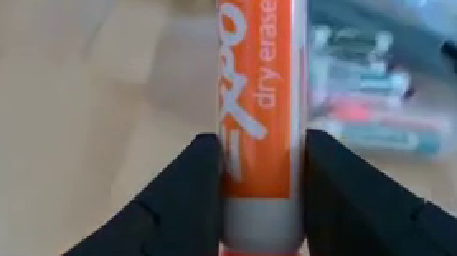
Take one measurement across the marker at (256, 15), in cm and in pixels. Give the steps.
Real size ≈ 1.6 cm
Edges: (220, 15), (304, 15)
Apparent size = 304 − 220 = 84 px
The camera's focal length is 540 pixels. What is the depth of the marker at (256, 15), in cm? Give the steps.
Distance from the camera = focal length × real size / apparent size = 540 × 1.6 / 84 = 10.3 cm
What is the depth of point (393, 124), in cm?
42.0
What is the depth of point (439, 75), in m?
0.478
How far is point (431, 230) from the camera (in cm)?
6.5
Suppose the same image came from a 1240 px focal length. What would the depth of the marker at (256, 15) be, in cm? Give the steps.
Distance from the camera = focal length × real size / apparent size = 1240 × 1.6 / 84 = 23.6 cm
